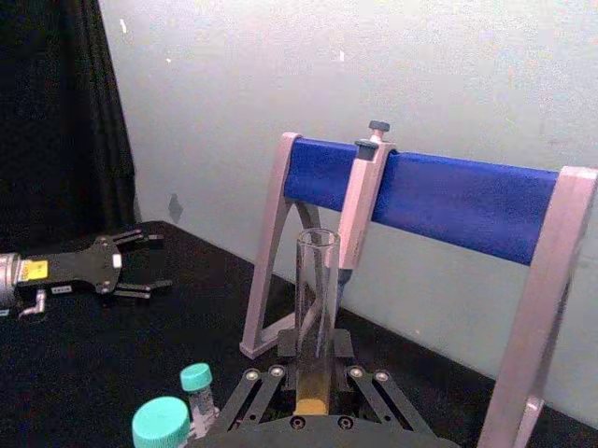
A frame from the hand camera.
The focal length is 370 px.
Q: closest to cam between the surface at column 115, row 403 and the surface at column 323, row 46?
A: surface at column 115, row 403
Q: Which is nearer to the camera, would you say: the surface at column 461, row 220 or the test tube near column 314, row 307?
A: test tube near column 314, row 307
Q: Depth of the surface at column 285, row 136 from the viewer, in metres? Number only.
A: 0.424
Q: Between the test tube near column 314, row 307 and the surface at column 66, row 198, how far is it, in metres? Number only.
A: 1.025
Q: Depth estimate for the surface at column 66, row 198, please. I need it in metres. Number only.
A: 0.952
Q: The surface at column 499, row 189 or the surface at column 392, row 268: which one is nearer the camera?
A: surface at column 499, row 189
